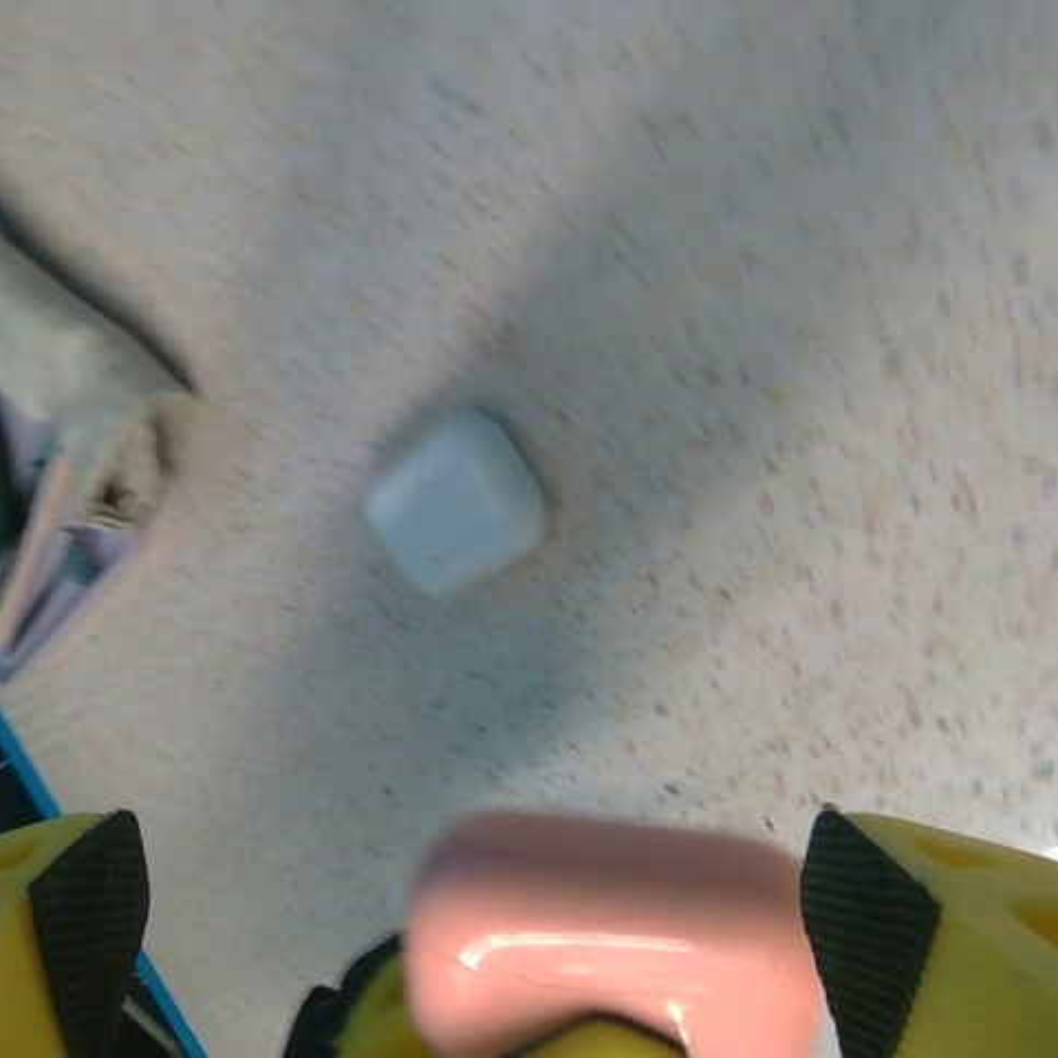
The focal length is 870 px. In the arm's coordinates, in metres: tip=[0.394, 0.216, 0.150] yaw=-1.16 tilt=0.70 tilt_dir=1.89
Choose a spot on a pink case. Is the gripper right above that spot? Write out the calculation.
Pink case: pixel (547, 920)
Going straight down, the gripper lands at: (871, 502)
Offset right in the picture ≈ 0.000 m
Offset up in the picture ≈ -0.023 m
Picture right, in the arm's axes = (cos(yaw), sin(yaw)) = (cos(-1.16), sin(-1.16)) = (0.399, -0.917)
Picture up, in the arm's axes = (-sin(yaw), cos(yaw)) = (0.917, 0.399)
Move = offset right × picture right + offset up × picture up = 0.000 × (0.399, -0.917) + (-0.023) × (0.917, 0.399) = (-0.021, -0.009) m
New position = tip + move = (0.394, 0.216) + (-0.021, -0.009) = (0.373, 0.207) m
Length of the move = √((-0.021)² + (-0.009)²) = 0.023 m
Lined up (within 0.02 m)? 0.023 ≥ 0.02, so no
